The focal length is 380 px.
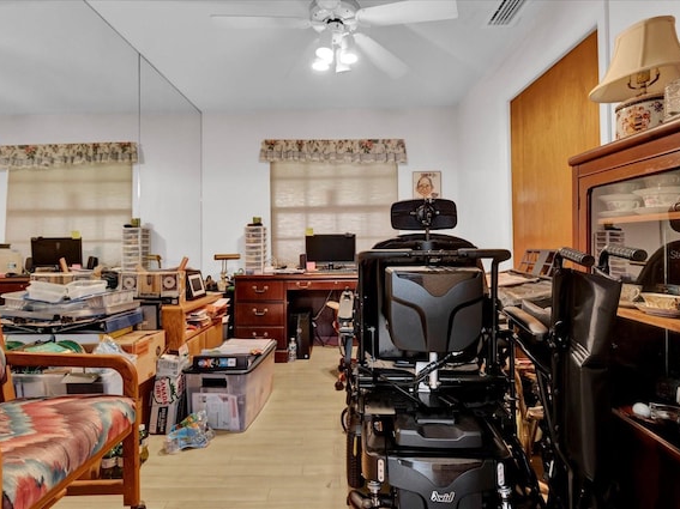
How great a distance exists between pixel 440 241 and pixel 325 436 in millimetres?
1315

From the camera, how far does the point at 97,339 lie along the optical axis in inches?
74.4

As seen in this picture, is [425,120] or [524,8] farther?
[425,120]

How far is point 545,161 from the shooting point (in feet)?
8.65

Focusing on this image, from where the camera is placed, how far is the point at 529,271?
8.42ft

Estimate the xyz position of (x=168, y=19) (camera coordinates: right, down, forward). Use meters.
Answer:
(-1.16, -1.59, 2.55)

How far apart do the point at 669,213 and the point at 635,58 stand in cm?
61

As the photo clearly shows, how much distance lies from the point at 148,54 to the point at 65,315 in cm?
224

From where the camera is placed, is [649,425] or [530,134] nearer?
[649,425]

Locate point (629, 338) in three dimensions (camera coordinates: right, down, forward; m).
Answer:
(0.96, 0.28, 1.29)

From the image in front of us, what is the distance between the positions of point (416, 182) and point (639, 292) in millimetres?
3242

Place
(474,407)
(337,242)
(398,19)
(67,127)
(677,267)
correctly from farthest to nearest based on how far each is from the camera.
(337,242)
(67,127)
(398,19)
(474,407)
(677,267)

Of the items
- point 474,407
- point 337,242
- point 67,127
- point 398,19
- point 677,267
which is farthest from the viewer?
point 337,242

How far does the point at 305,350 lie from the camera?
3.74 m

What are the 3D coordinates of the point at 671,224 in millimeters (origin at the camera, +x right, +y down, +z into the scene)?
(933, -85, 1097)

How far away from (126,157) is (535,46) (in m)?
3.28

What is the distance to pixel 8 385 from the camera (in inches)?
54.3

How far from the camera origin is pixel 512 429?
1.28 meters

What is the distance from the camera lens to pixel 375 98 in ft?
13.1

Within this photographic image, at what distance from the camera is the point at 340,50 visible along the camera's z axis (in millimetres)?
2622

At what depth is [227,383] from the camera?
2228mm

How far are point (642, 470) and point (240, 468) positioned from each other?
5.16ft

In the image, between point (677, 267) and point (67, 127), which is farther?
point (67, 127)
